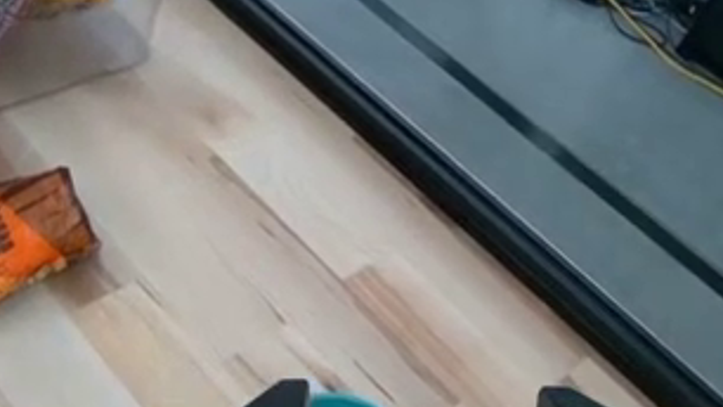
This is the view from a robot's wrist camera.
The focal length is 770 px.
Q1. The surface at 10,181 and the surface at 386,13: how much farther off is the second one (millimetres)?
A1. by 2082 millimeters

Q2. Could you figure out which of the surface at 46,339 and the surface at 546,218 is farther away?
A2. The surface at 546,218 is further.

Q3. Does the surface at 535,147 appear deeper in the image than the surface at 114,74? True or false?
A3. true

Q4. Kindly provide the distance between the surface at 10,181 and the surface at 324,166. [millimetres]
A4. I'd say 182 millimeters.

Q5. Work out how far the surface at 546,218 is from the surface at 535,147. [millimetres]
A5. It's about 286 millimeters.

